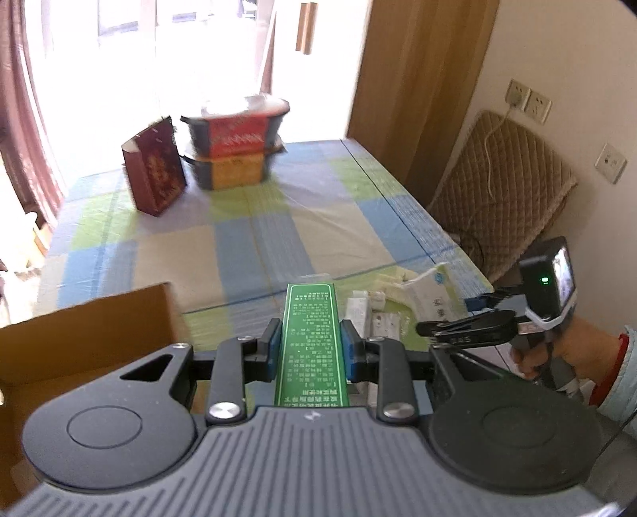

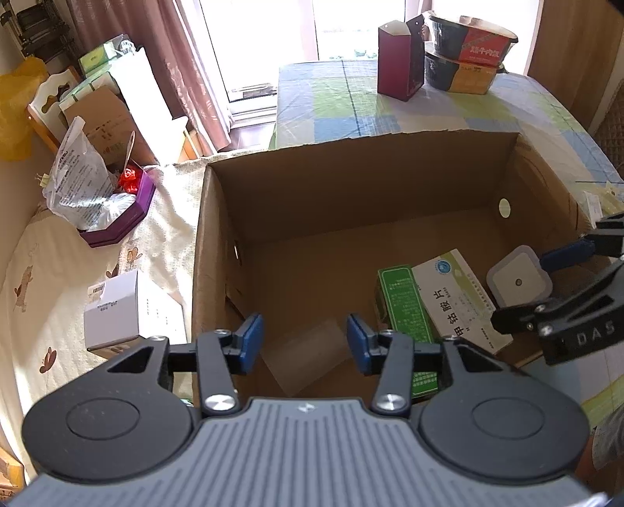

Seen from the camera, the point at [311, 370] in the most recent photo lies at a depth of 23.1 cm.
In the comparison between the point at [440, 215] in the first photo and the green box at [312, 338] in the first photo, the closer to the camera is the green box at [312, 338] in the first photo.
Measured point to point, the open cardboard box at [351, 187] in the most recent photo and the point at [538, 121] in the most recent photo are 55.8 cm apart.
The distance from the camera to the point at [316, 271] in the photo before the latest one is 46.0 cm.
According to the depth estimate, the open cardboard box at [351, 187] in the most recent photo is 27.8 cm from the camera.
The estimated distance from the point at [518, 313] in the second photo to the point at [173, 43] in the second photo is 153.9 cm.
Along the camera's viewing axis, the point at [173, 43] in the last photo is 101.5 cm out.
